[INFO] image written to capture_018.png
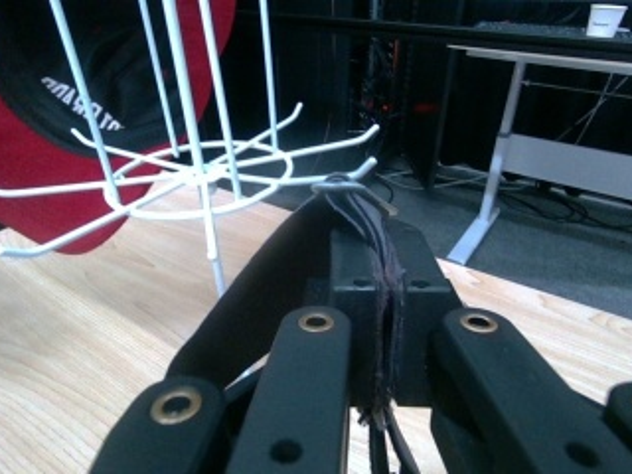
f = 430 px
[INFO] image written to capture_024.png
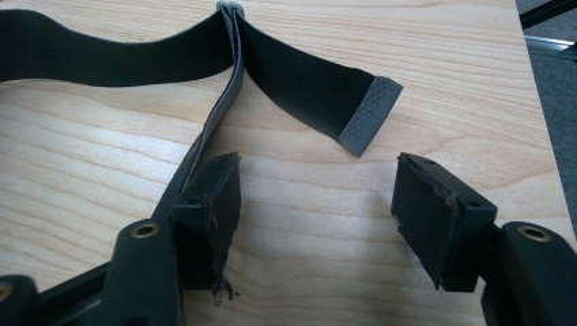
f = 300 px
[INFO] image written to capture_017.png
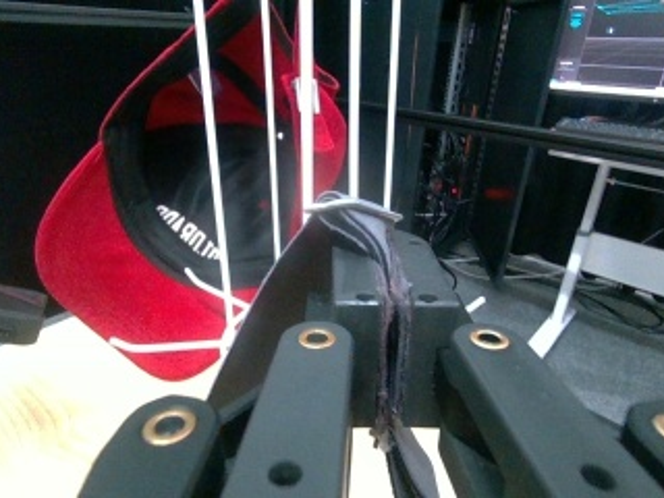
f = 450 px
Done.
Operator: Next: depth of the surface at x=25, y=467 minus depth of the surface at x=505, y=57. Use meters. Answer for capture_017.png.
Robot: -1.42
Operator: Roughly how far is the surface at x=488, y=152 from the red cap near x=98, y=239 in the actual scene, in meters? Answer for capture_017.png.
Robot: 1.86
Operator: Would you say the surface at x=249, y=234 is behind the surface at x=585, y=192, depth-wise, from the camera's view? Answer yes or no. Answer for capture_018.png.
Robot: No.
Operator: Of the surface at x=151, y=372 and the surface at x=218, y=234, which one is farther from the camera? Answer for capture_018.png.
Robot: surface at x=218, y=234
